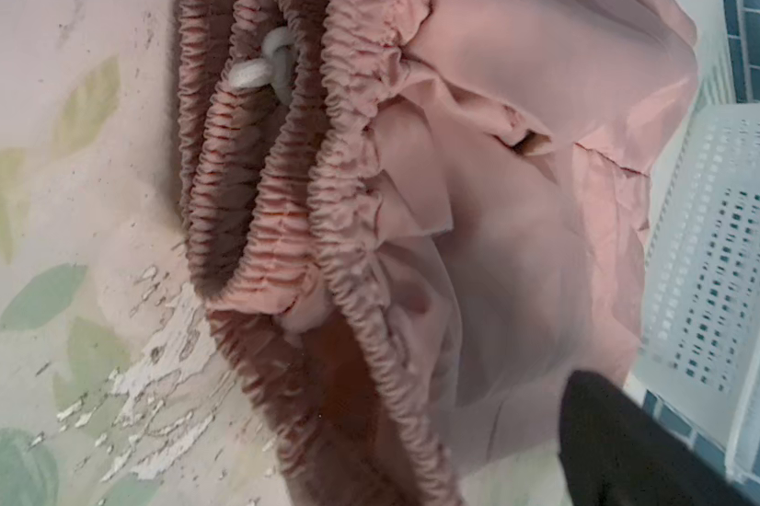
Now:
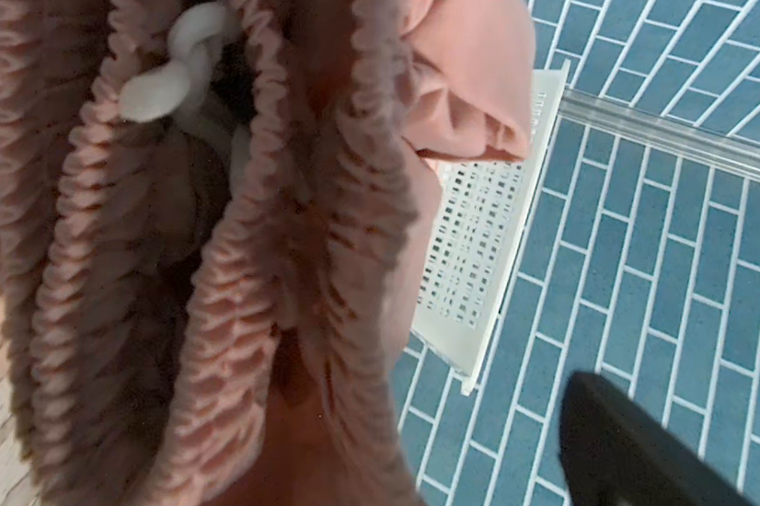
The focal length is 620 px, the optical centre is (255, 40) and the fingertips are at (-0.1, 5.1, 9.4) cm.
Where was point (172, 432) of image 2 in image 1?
[248, 253]
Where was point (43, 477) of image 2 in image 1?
[194, 280]
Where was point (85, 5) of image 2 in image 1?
[226, 32]
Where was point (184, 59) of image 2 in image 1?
[267, 57]
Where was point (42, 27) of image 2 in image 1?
[207, 45]
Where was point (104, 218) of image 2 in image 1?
[231, 146]
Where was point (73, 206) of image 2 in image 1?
[210, 134]
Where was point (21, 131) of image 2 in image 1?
[195, 99]
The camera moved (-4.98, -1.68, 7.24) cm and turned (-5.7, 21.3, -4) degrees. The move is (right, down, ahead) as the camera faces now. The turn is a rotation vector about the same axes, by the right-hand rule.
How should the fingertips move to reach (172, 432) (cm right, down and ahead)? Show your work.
Same point in image 1: (248, 253)
Lens distortion: small
Without the rotation = (248, 253) rotated by (5.7, -21.3, 4) degrees = (-5, 190)
Shift in y = 190 − 432 = -242 px
Pixels from centre = 190 − 40 = 150 px
Depth = (focal length × move down − pixels from centre × move ahead) / shift = (620 × (-1.68) − 150 × 7.24) / (-242) = (-1041.6 − 1086) / (-242) = -2127.6 / (-242) = 8.8 cm
Right of the camera ≈ -1.2 cm
Down from the camera ≈ 5.2 cm
From the fingertips = (right, down, depth) − fingertips = (-1.2, 5.2, 8.8) − (-0.1, 5.1, 9.4) = (-1.1, 0.1, -0.6) cm
Would the fingertips close on that exact spot? yes
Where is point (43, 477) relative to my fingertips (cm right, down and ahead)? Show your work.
Same point in image 1: (194, 280)
Lens distortion: small
Without the rotation = (194, 280) rotated by (5.7, -21.3, 4) degrees = (-70, 221)
Shift in y = 221 − 477 = -256 px
Pixels from centre = 221 − 40 = 181 px
Depth = (focal length × move down − pixels from centre × move ahead) / shift = (620 × (-1.68) − 181 × 7.24) / (-256) = (-1041.6 − 1310.44) / (-256) = -2352.04 / (-256) = 9.2 cm
Right of the camera ≈ -3.1 cm
Down from the camera ≈ 6.0 cm
From the fingertips = (right, down, depth) − fingertips = (-3.1, 6.0, 9.2) − (-0.1, 5.1, 9.4) = (-3.0, 0.9, -0.2) cm
Would the fingertips close on that exact spot? maybe
